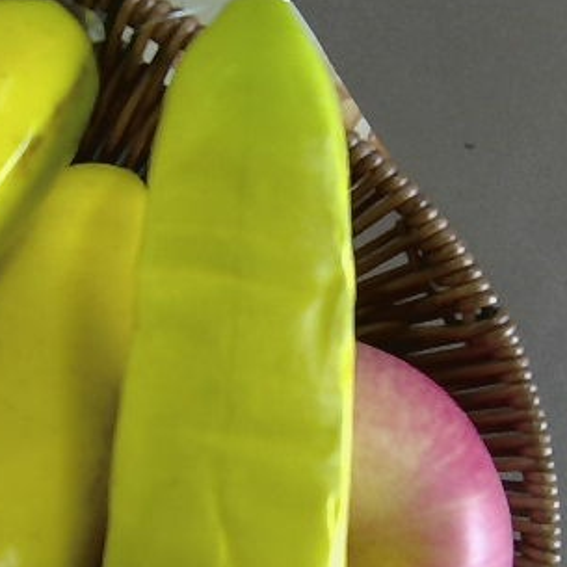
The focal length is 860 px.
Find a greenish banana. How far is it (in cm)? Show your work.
Location: (233, 428)
Edge pixels: (123, 384), (352, 393)
Size in the image = √((352 − 123)² + (393 − 384)²) = 229 px
True size ≈ 3.3 cm
Distance from the camera = focal length × true size / size in the image = 860 × 3.3 / 229 = 12.4 cm
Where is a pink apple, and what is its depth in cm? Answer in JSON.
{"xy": [419, 558], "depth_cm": 14.7}
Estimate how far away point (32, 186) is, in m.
0.134
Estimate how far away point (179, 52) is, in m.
0.184
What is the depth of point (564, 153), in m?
0.238
